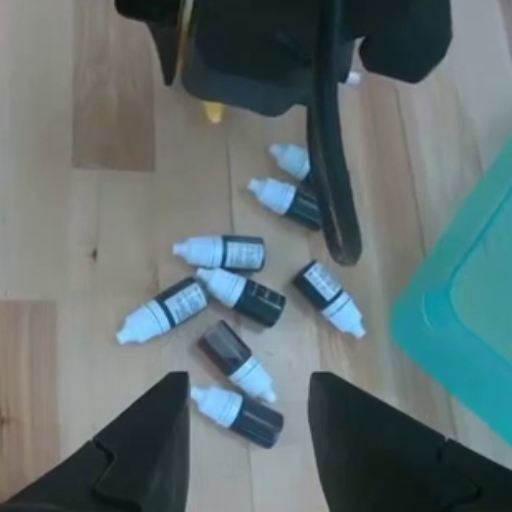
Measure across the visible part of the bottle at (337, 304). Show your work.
Actual size ≈ 4.9 cm
Opposite edges: (301, 269), (365, 332)
Size in pixels = sqrt((365 - 301)^2 + (332 - 269)^2) = 90 px
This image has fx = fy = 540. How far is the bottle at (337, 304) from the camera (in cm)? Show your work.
Distance from the camera = focal length * actual size / size in pixels = 540 * 4.9 / 90 = 29.4 cm
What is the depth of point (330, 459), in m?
0.092
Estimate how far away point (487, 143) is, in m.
0.362
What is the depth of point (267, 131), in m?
0.325
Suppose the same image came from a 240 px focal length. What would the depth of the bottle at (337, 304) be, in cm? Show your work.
Distance from the camera = focal length * actual size / size in pixels = 240 * 4.9 / 90 = 13.1 cm
